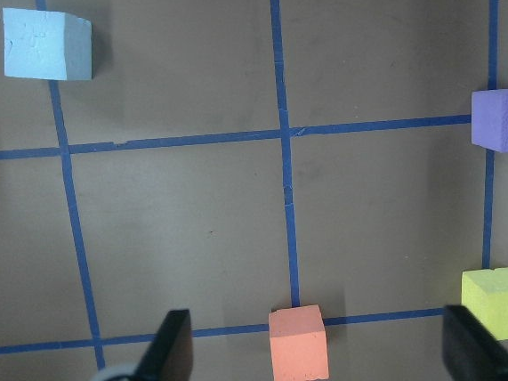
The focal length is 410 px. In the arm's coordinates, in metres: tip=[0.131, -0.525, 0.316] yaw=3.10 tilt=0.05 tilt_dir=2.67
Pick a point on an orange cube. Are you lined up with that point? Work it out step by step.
Orange cube: at (298, 343)
Spot straight below the gripper: (282, 182)
Error right in the image ≈ 0.010 m
Error up in the image ≈ -0.169 m
Image right, in the arm's axes = (cos(yaw), sin(yaw)) = (cos(3.10), sin(3.10)) = (-0.999, 0.042)
Image up, in the arm's axes = (-sin(yaw), cos(yaw)) = (-0.042, -0.999)
Move = error right × image right + error up × image up = 0.010 × (-0.999, 0.042) + (-0.169) × (-0.042, -0.999) = (-0.003, 0.169) m
New position = tip + move = (0.131, -0.525) + (-0.003, 0.169) = (0.128, -0.356) m
Length of the move = √((-0.003)² + 0.169²) = 0.169 m
Lined up (within 0.02 m)? 0.169 ≥ 0.02, so no
